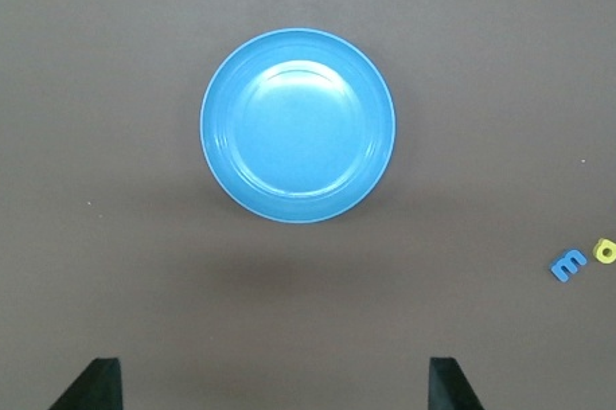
the blue plate at pixel (297, 113) measured width: 8in
distance from camera to the blue plate at pixel (297, 113): 21in
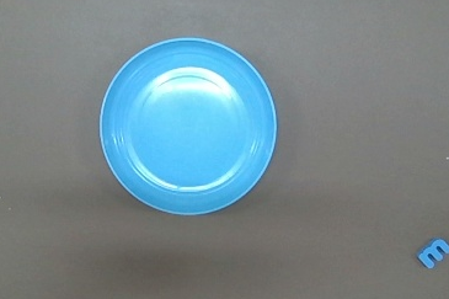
distance from camera to the blue plate at pixel (187, 123): 22in
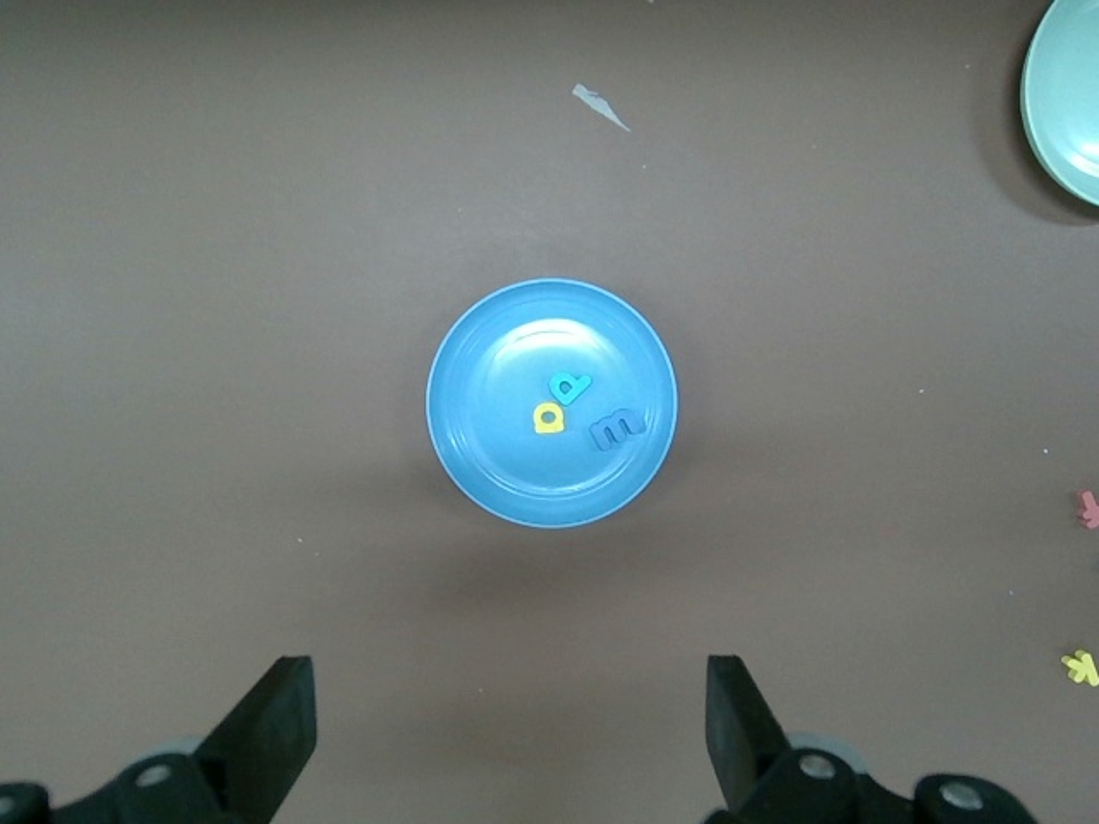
distance from camera to the blue plate at pixel (552, 385): 21in
